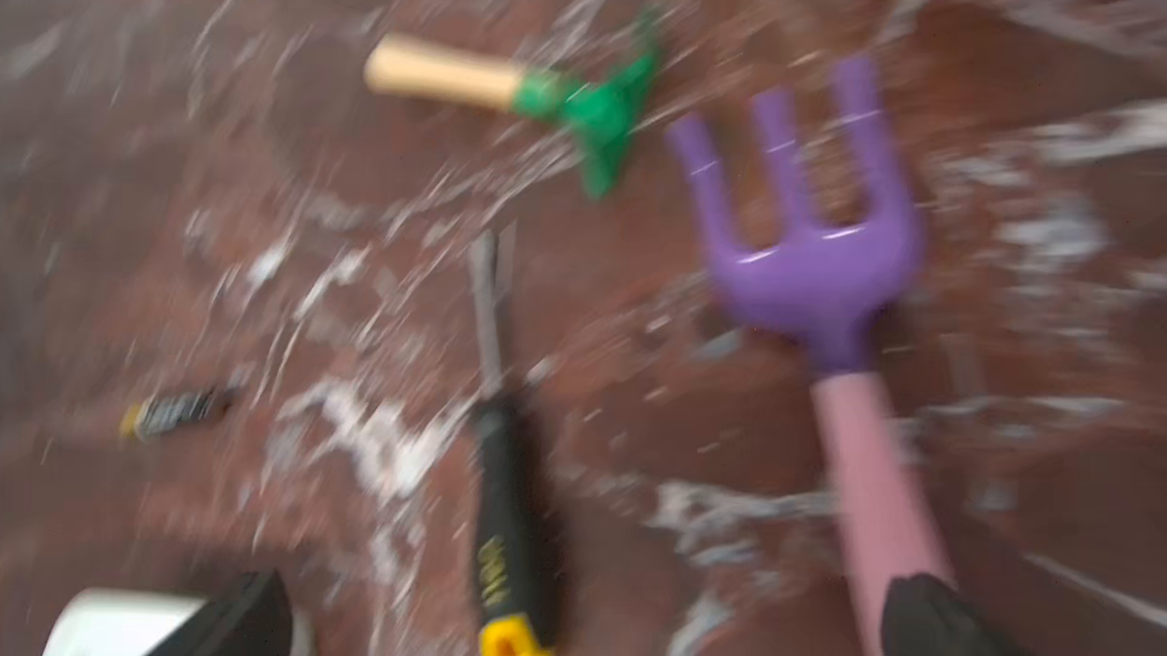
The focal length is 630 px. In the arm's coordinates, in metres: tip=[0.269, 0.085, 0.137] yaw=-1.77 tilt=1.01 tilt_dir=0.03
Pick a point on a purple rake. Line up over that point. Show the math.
Purple rake: pixel (808, 287)
Spot straight below the gripper: (717, 606)
Gap right in the picture: about 0.042 m
Gap up in the picture: about 0.093 m
Picture right, in the arm's axes = (cos(yaw), sin(yaw)) = (cos(-1.77), sin(-1.77)) = (-0.198, -0.980)
Picture up, in the arm's axes = (-sin(yaw), cos(yaw)) = (0.980, -0.198)
Move = gap right * picture right + gap up * picture up = 0.042 * (-0.198, -0.980) + 0.093 * (0.980, -0.198) = (0.083, -0.060) m
Target = tip + move = (0.269, 0.085) + (0.083, -0.060) = (0.352, 0.025) m
Distance to move = sqrt(0.083^2 + (-0.060)^2) = 0.102 m
Already lined up (within 0.02 m)? 0.102 >= 0.02, so no
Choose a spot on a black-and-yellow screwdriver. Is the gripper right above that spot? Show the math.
Black-and-yellow screwdriver: pixel (516, 587)
Spot straight below the gripper: (717, 606)
Gap right in the picture: about -0.059 m
Gap up in the picture: about 0.004 m
Picture right, in the arm's axes = (cos(yaw), sin(yaw)) = (cos(-1.77), sin(-1.77)) = (-0.198, -0.980)
Picture up, in the arm's axes = (-sin(yaw), cos(yaw)) = (0.980, -0.198)
Move = gap right * picture right + gap up * picture up = -0.059 * (-0.198, -0.980) + 0.004 * (0.980, -0.198) = (0.016, 0.057) m
Target = tip + move = (0.269, 0.085) + (0.016, 0.057) = (0.285, 0.142) m
Distance to move = sqrt(0.016^2 + 0.057^2) = 0.059 m
Lined up (within 0.02 m)? 0.059 >= 0.02, so no
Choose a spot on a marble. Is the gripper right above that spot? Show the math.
Marble: pixel (118, 202)
Spot straight below the gripper: (717, 606)
Gap right in the picture: about -0.347 m
Gap up in the picture: about 0.202 m
Picture right, in the arm's axes = (cos(yaw), sin(yaw)) = (cos(-1.77), sin(-1.77)) = (-0.198, -0.980)
Picture up, in the arm's axes = (-sin(yaw), cos(yaw)) = (0.980, -0.198)
Move = gap right * picture right + gap up * picture up = -0.347 * (-0.198, -0.980) + 0.202 * (0.980, -0.198) = (0.267, 0.300) m
Target = tip + move = (0.269, 0.085) + (0.267, 0.300) = (0.536, 0.385) m
Distance to move = sqrt(0.267^2 + 0.300^2) = 0.402 m
Lined up (within 0.02 m)? 0.402 >= 0.02, so no
